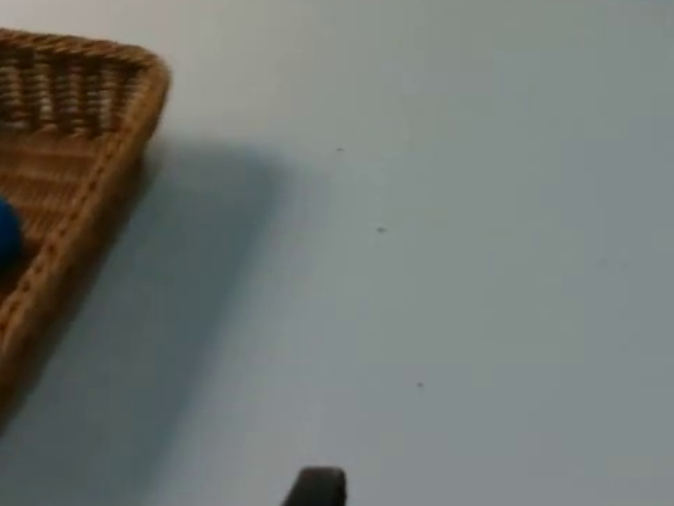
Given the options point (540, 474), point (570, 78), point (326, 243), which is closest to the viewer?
point (540, 474)

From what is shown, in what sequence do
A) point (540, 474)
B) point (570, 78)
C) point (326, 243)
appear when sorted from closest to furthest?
point (540, 474) < point (326, 243) < point (570, 78)

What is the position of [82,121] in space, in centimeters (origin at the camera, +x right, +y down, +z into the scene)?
(-17.2, -8.9, 60.3)

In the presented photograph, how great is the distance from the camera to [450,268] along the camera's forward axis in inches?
20.47

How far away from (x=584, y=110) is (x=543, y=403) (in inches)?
10.24

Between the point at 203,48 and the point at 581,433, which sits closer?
the point at 581,433

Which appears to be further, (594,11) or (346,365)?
(594,11)

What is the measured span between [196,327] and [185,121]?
192mm

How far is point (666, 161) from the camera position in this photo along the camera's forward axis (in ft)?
1.898

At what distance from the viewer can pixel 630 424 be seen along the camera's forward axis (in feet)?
1.434

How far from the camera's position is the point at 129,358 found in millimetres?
483

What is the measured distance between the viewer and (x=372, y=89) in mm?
649

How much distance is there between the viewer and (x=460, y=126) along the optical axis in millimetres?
615

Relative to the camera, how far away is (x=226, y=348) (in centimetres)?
48.4

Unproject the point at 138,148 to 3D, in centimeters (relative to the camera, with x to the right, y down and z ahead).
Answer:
(-12.0, -6.3, 53.5)

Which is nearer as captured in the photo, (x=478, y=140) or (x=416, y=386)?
(x=416, y=386)

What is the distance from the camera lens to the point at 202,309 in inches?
19.91

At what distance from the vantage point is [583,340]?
0.477 meters

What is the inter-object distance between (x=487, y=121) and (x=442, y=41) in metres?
0.105

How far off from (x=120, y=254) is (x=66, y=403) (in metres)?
0.111

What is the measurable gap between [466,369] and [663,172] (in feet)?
0.707

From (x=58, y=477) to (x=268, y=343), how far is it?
12.8 cm

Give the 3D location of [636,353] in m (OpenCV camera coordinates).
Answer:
(0.166, 0.056, 0.469)
